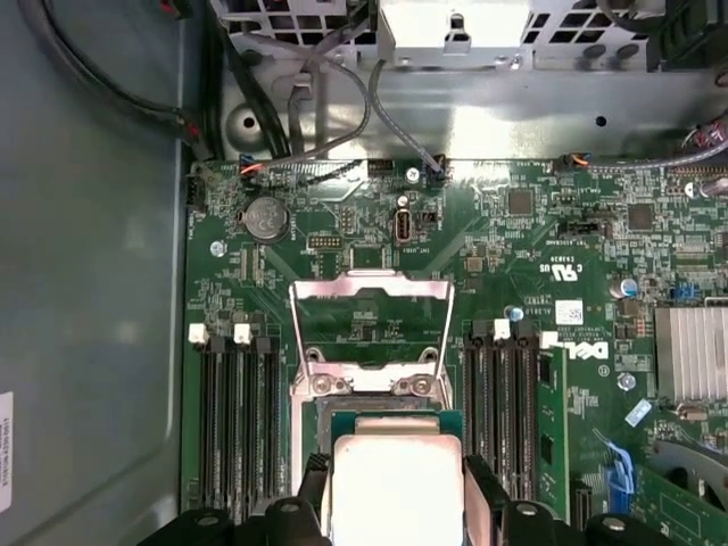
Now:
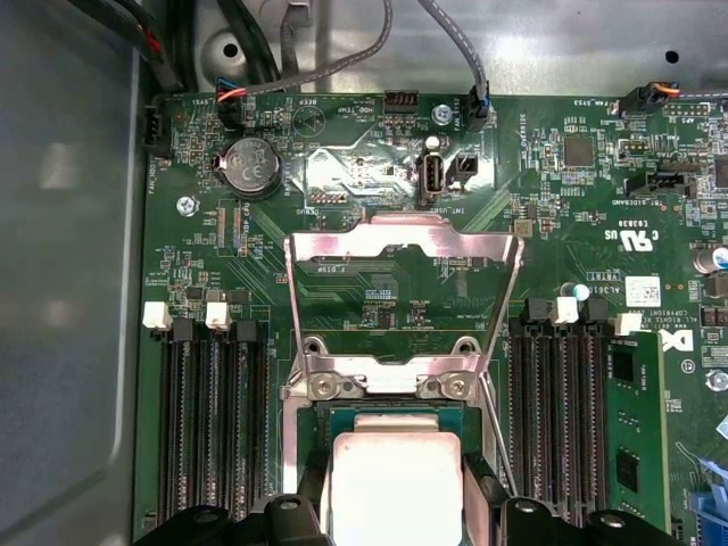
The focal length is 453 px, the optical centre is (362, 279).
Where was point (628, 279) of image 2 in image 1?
[557, 302]
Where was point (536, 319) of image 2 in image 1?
[479, 335]
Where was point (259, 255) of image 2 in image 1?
[273, 286]
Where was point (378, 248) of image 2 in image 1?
[356, 290]
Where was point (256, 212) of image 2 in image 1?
[270, 252]
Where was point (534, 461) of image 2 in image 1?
[481, 442]
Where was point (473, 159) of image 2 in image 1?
[434, 213]
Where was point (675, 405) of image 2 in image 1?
[592, 400]
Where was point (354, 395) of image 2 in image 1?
[344, 392]
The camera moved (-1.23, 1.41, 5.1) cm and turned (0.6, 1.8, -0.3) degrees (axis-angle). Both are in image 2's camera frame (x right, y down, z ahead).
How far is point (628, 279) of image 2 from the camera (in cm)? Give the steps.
Same point in image 1: (557, 302)
Lens distortion: small
Without the rotation = (557, 302) rotated by (-0.6, -1.8, 0.3) degrees = (540, 307)
Shift in x = 540 - 628 = -88 px
Pixels from centre = 540 - 362 = 178 px
Depth = (focal length × move right - pixels from centre × move ahead) / shift = (453 × (-1.23) - 178 × 5.1) / (-88) = (-557.19 - 907.8) / (-88) = -1464.99 / (-88) = 16.6 cm
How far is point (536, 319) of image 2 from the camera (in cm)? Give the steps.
Same point in image 1: (479, 335)
Lens distortion: small
Without the rotation = (479, 335) rotated by (-0.6, -1.8, 0.3) degrees = (464, 340)
Shift in x = 464 - 536 = -72 px
Pixels from centre = 464 - 362 = 102 px
Depth = (focal length × move right - pixels from centre × move ahead) / shift = (453 × (-1.23) - 102 × 5.1) / (-72) = (-557.19 - 520.2) / (-72) = -1077.39 / (-72) = 15.0 cm
